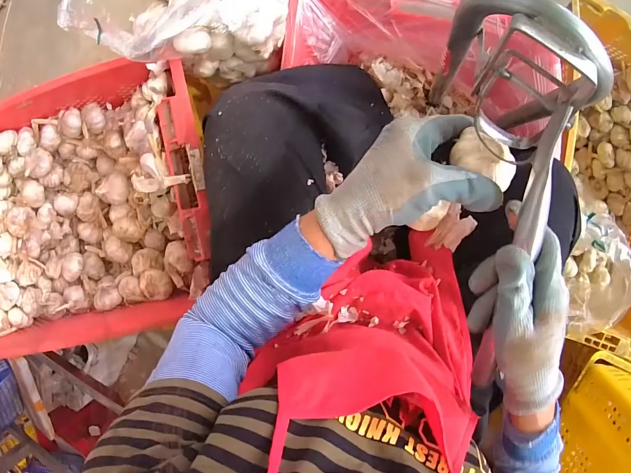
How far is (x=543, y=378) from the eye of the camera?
226mm

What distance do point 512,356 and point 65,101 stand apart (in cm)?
73.1

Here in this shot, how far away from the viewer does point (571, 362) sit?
56.7 centimetres

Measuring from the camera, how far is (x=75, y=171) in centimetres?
57.8

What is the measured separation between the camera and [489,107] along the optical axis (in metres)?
0.547

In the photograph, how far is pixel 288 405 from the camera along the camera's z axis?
0.233 meters

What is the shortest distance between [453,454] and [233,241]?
323 millimetres

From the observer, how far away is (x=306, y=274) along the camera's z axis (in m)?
0.314

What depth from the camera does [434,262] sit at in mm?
489

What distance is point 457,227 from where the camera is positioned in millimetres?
299

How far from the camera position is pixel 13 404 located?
0.715 m

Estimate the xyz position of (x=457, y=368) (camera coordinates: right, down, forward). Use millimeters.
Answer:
(185, 158, 413)

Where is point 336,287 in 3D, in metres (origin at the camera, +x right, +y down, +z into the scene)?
(0.027, 0.063, 0.457)

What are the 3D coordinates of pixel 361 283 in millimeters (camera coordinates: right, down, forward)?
(58, 59, 458)

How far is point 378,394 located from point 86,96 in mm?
639
